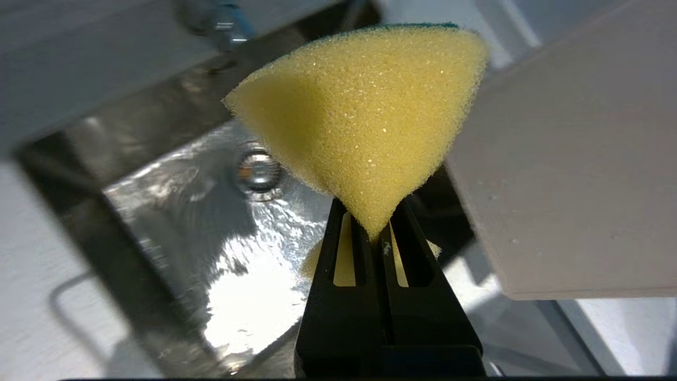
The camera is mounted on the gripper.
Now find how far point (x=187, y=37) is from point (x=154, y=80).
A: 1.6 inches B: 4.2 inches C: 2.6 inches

C

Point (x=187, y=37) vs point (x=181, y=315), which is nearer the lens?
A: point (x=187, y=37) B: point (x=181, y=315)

A

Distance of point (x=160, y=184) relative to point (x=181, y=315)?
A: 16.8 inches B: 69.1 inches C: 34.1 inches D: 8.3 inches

D

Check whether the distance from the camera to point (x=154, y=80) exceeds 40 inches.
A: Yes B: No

B

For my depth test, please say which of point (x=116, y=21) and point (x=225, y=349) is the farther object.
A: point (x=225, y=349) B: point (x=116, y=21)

A

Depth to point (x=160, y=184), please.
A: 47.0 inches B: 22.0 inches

B

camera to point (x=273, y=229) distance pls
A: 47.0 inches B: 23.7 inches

B

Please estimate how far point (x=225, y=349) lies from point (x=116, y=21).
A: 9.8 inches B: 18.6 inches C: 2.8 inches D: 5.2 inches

B

